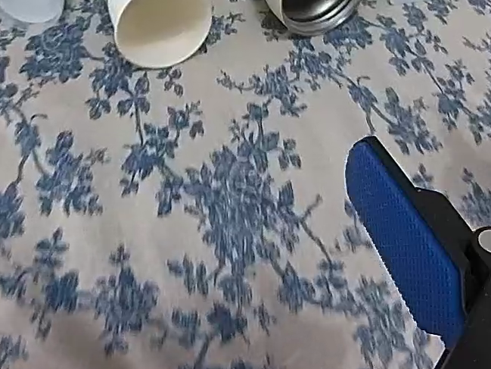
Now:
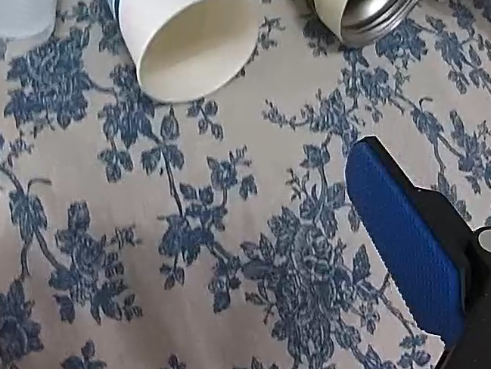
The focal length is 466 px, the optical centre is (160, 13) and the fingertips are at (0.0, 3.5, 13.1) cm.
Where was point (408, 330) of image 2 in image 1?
[325, 256]
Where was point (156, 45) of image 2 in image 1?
[128, 21]
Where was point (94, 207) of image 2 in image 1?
[78, 135]
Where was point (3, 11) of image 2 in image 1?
[24, 1]
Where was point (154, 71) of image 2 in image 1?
[133, 44]
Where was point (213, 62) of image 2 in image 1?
[181, 41]
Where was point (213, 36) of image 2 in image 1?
[177, 18]
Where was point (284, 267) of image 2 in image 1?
[219, 189]
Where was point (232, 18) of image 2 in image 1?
[193, 6]
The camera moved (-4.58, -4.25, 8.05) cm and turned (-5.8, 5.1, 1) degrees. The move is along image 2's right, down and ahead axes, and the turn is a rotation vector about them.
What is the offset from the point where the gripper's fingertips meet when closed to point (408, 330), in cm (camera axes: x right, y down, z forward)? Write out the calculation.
Same point in image 1: (325, 256)
Lens distortion: too large to triangulate
Depth ≈ 16.1 cm
Right of the camera ≈ 11.9 cm
Down from the camera ≈ 15.2 cm
Offset = (right, down, depth) − fingertips = (11.9, 15.2, 16.1) − (0.0, 3.5, 13.1) = (11.9, 11.7, 3.0) cm
Between the fingers? no
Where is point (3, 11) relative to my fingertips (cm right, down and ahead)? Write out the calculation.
Same point in image 1: (24, 1)
Lens distortion: small
With the camera's turn undone = (24, 1) rotated by (5.8, -5.1, -1) degrees = (-24, -45)
Shift in y = -45 − 11 = -56 px
Pixels from centre = -45 − 13 = -58 px
Depth = (focal length × move down − pixels from centre × move ahead) ÷ shift = (466 × (-4.25) − (-58) × 8.05) ÷ (-56) = (-1980.5 − (-466.9)) ÷ (-56) = -1513.6 ÷ (-56) = 27.0 cm
Right of the camera ≈ -9.5 cm
Down from the camera ≈ -0.1 cm
Offset = (right, down, depth) − fingertips = (-9.5, -0.1, 27.0) − (0.0, 3.5, 13.1) = (-9.5, -3.6, 13.9) cm
Between the fingers? no
